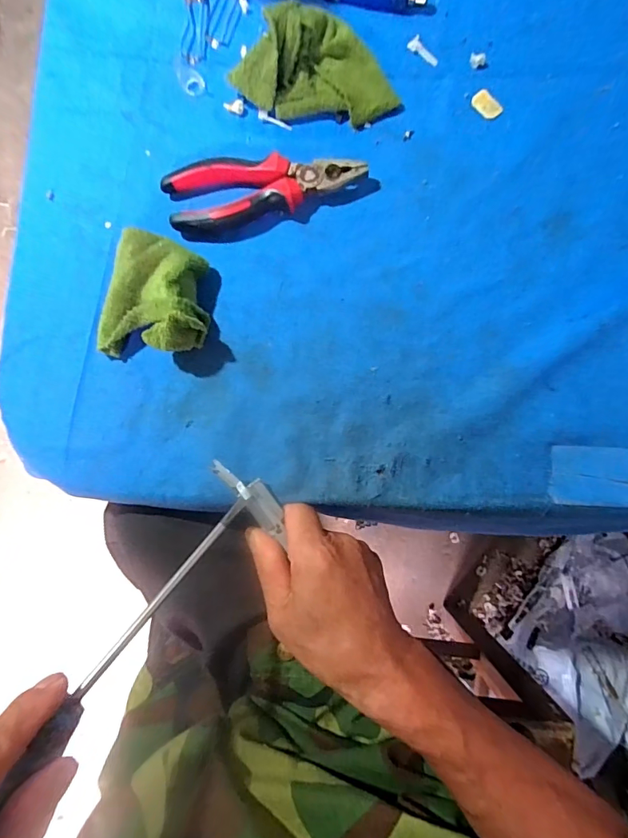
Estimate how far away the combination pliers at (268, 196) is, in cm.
36.3
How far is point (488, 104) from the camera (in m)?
0.368
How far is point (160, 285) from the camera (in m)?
0.323
